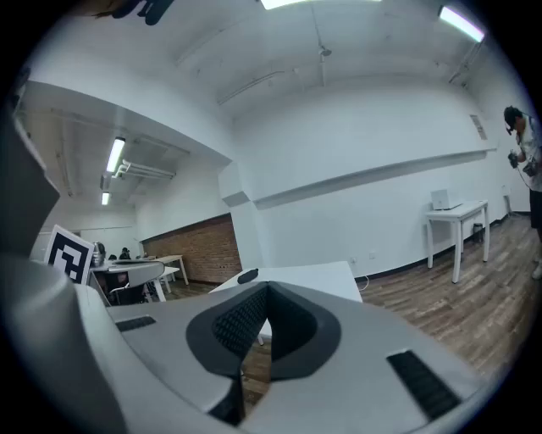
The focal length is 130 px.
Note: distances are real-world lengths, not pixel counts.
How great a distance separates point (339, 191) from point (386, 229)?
787mm

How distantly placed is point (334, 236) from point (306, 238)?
14.06 inches

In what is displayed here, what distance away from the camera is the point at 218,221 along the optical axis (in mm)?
2063

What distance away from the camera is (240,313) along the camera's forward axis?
0.07m

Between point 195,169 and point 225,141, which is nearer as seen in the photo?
point 225,141

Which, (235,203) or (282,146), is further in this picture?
(235,203)

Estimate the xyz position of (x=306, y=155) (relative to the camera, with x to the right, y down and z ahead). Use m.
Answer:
(0.424, -0.732, 1.450)

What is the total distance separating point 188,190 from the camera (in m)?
2.21

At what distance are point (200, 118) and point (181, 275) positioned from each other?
316.5cm

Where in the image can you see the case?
[247, 275]

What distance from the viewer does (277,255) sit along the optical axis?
1.75m

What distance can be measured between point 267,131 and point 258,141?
18.6 cm

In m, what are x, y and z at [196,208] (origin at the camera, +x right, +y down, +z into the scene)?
(-1.370, -0.136, 2.132)

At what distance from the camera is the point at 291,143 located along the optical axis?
1.50 meters

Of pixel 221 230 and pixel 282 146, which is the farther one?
pixel 221 230

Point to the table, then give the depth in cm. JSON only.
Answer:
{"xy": [318, 275], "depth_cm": 64.7}

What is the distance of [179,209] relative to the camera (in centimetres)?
231.8

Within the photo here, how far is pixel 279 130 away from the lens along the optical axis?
153.2cm

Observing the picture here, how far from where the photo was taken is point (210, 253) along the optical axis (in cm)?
216.7
